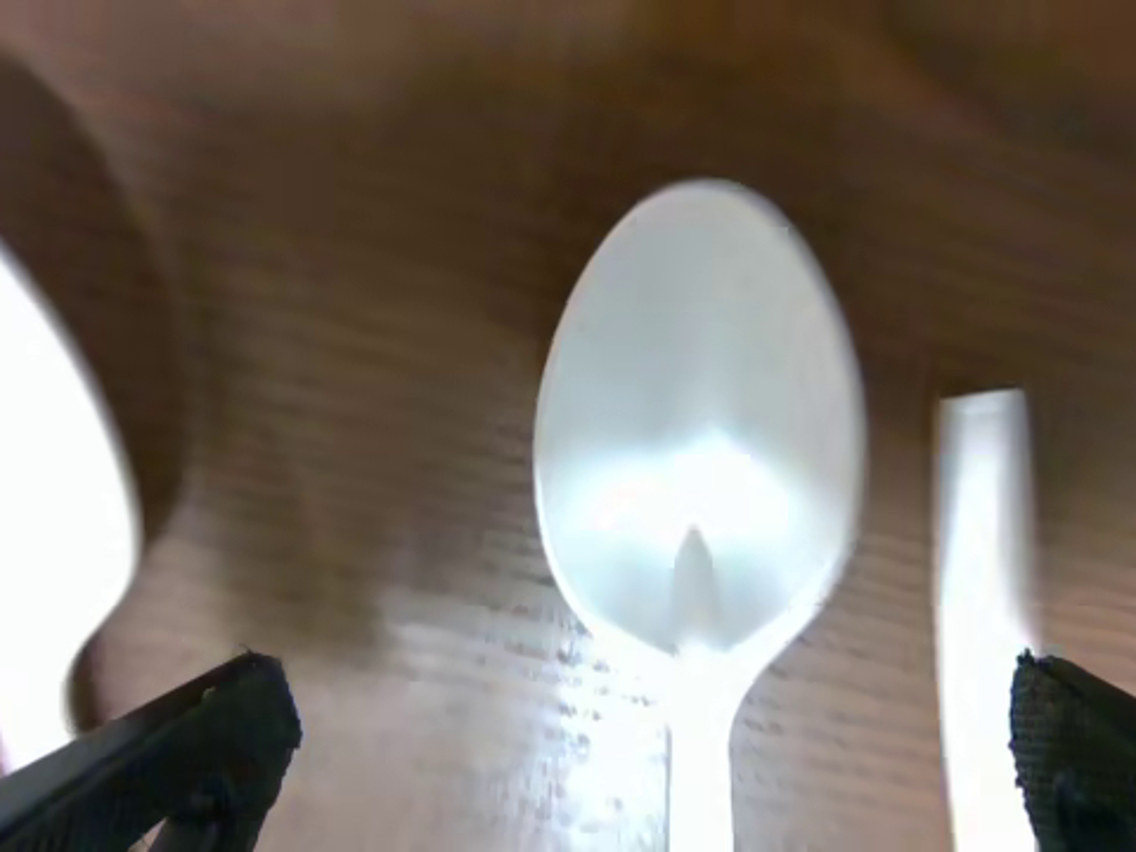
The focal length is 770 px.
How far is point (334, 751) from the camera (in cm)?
11.3
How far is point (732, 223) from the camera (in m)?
0.084
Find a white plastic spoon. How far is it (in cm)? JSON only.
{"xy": [701, 429], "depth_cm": 9.0}
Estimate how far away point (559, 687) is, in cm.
11.1
